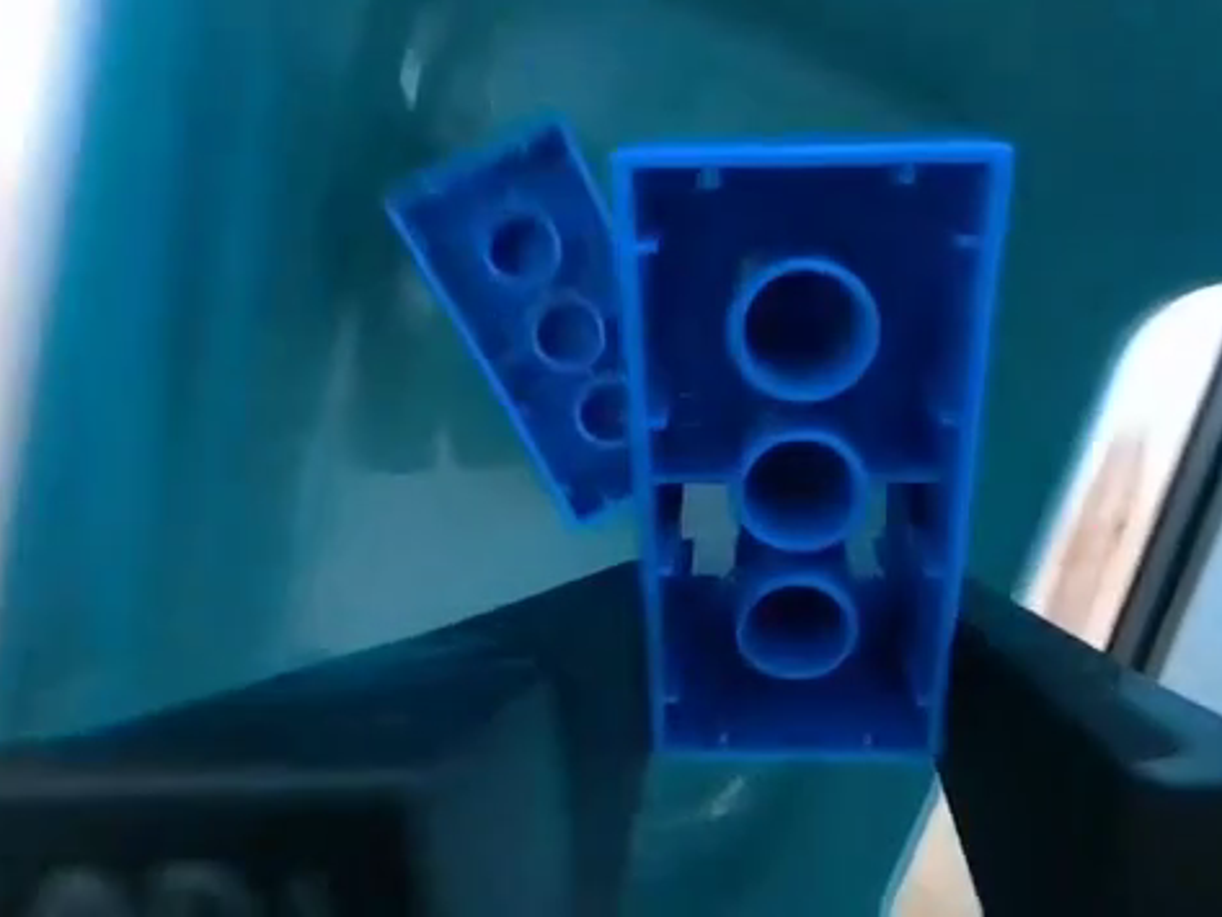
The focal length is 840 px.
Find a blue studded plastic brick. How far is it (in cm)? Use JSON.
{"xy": [807, 254], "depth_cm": 7.9}
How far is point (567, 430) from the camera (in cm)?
13.2
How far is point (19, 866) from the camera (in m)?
0.035
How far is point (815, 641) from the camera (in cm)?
9.2
